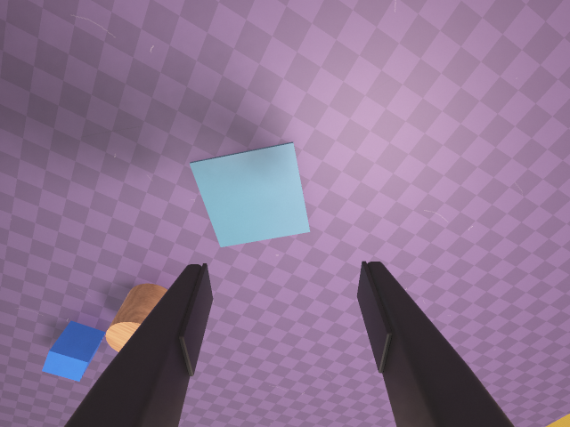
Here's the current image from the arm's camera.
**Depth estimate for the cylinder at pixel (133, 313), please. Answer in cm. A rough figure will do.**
Estimated at 21 cm.

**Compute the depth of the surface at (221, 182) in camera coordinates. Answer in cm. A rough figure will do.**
The surface at (221, 182) sits about 19 cm away.

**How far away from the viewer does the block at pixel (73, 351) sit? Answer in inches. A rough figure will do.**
Depth: 9 in.

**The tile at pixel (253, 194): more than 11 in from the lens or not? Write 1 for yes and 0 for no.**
0

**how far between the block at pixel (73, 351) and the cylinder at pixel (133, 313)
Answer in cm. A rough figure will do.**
Roughly 8 cm in a straight line.

